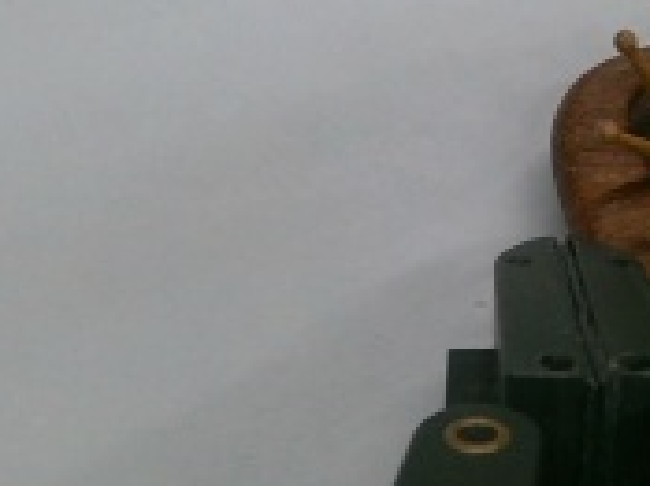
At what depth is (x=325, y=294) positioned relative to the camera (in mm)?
123

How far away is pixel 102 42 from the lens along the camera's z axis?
0.156 meters

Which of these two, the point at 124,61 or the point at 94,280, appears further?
the point at 124,61

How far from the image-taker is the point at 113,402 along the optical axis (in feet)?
0.387

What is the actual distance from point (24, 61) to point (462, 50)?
7.7cm

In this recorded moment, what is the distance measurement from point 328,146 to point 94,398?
0.053 metres

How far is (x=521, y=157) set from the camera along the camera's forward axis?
0.435ft

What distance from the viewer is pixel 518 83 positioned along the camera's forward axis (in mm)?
141

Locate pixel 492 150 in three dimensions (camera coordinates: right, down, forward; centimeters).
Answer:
(2.8, -1.6, 13.4)

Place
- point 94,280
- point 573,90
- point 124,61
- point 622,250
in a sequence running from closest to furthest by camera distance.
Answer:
1. point 622,250
2. point 573,90
3. point 94,280
4. point 124,61

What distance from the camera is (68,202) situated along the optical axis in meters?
0.137

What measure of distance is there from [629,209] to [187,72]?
8.6 cm

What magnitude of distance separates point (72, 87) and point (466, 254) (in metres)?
0.075

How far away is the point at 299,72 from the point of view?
0.147 metres

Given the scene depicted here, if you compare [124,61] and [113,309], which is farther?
[124,61]

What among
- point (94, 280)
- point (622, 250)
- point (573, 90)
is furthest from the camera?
point (94, 280)

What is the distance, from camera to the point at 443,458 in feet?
0.203

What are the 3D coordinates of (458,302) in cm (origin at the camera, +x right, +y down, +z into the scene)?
(2.0, 0.9, 11.9)

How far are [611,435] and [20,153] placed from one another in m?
0.111

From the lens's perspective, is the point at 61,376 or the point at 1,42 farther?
the point at 1,42

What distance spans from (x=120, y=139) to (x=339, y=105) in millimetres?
37

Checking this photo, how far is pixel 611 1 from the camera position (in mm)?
150

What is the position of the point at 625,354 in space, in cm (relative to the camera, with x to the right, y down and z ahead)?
(2.7, 1.0, 6.9)
